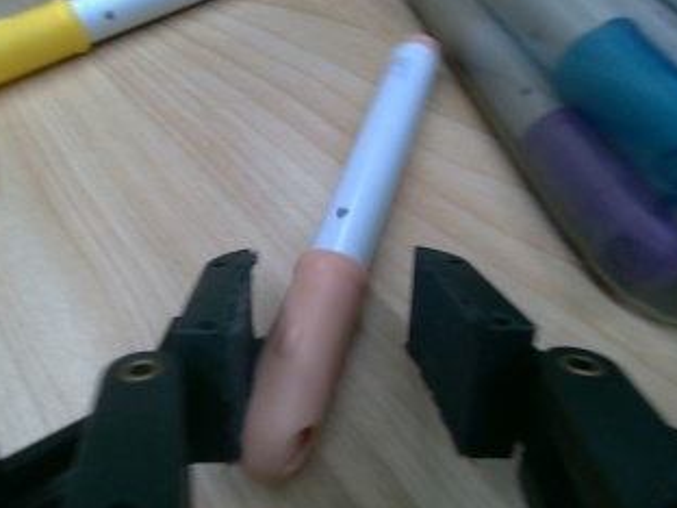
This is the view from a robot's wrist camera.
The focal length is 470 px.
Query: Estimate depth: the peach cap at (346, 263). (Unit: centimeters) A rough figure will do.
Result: ~11 cm
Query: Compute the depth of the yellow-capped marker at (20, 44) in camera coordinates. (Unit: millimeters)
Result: ~142 mm
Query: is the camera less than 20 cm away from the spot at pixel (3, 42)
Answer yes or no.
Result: yes
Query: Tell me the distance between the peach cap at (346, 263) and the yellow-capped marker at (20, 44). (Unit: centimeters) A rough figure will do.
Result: ~13 cm
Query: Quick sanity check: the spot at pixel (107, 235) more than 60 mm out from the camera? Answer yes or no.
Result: yes
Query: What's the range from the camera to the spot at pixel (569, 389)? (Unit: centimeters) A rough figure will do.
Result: ~6 cm
